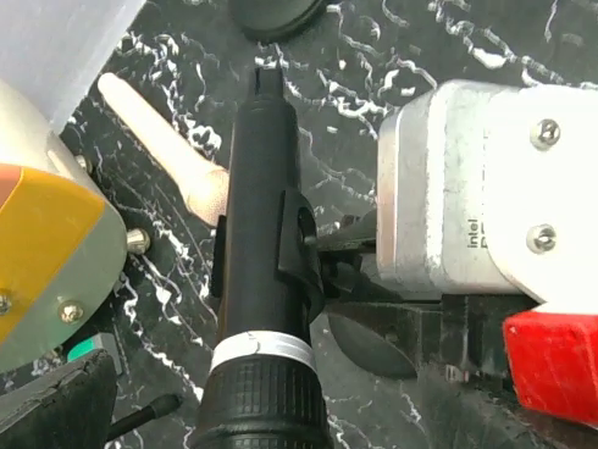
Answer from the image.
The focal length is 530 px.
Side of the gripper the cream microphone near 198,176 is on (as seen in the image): left
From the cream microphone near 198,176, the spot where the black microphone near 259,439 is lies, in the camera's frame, 62 millimeters right, 148 millimeters down and 312 millimeters back.
